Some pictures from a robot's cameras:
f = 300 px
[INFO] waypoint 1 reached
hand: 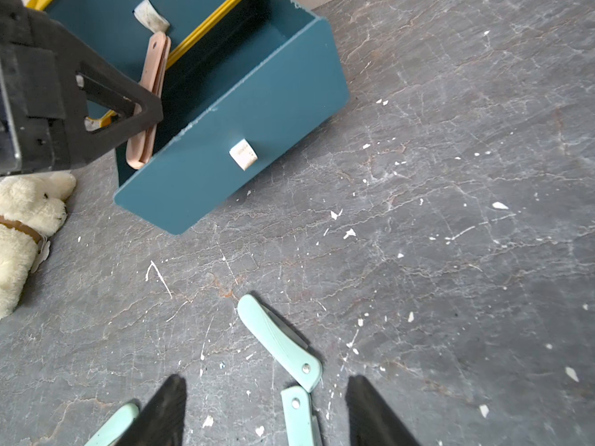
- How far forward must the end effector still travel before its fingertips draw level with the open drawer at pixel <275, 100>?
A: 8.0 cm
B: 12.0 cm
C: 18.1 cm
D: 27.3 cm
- C: 18.1 cm
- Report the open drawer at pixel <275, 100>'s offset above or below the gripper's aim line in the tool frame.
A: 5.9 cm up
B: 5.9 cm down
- A: 5.9 cm up
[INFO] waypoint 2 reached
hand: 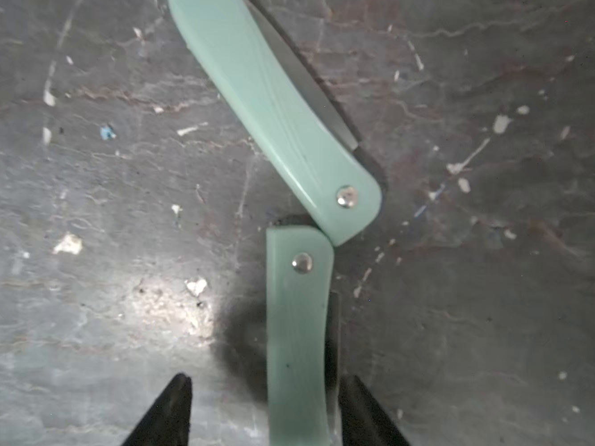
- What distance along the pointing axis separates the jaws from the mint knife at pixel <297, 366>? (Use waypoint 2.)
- 0.8 cm
